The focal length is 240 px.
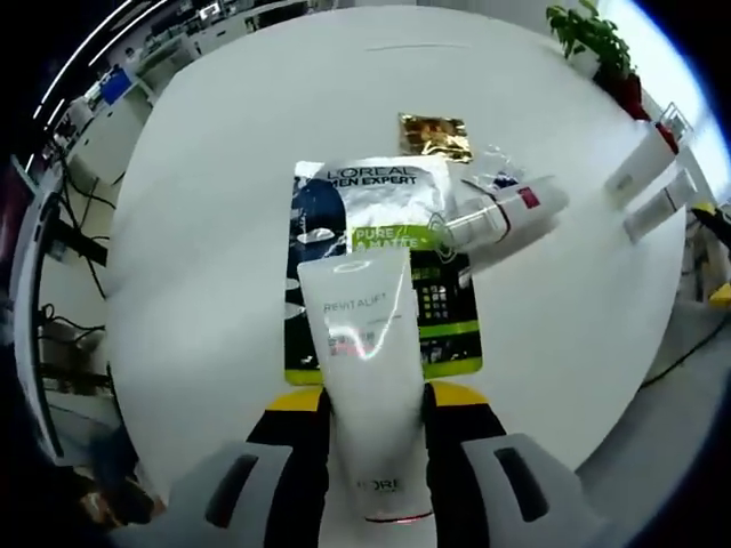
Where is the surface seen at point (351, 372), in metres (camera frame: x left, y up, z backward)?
(0.008, -0.042, -0.098)

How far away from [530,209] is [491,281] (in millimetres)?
56

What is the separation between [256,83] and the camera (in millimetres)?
246

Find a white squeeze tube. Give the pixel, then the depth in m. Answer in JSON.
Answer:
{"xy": [368, 376], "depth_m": 0.097}

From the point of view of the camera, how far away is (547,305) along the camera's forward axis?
141mm

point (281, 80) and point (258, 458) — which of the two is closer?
point (258, 458)

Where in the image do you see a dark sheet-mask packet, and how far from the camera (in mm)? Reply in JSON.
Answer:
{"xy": [448, 299], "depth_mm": 144}

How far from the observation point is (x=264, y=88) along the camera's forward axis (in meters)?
0.237

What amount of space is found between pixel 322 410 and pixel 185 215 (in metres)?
0.209

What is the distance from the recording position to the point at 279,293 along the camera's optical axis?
0.488 ft

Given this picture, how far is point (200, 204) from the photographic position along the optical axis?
0.578ft

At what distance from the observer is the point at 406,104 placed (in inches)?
8.13

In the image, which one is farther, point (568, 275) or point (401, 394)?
point (568, 275)

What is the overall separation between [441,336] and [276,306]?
10.4 cm

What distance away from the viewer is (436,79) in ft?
0.749

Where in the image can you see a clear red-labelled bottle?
[501,217]

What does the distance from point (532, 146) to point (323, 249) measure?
0.783 feet

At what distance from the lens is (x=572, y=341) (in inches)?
5.16

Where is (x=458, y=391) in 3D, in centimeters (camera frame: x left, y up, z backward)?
(-3.6, -4.9, -8.8)

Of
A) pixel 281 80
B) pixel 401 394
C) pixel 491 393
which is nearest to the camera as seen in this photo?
pixel 401 394
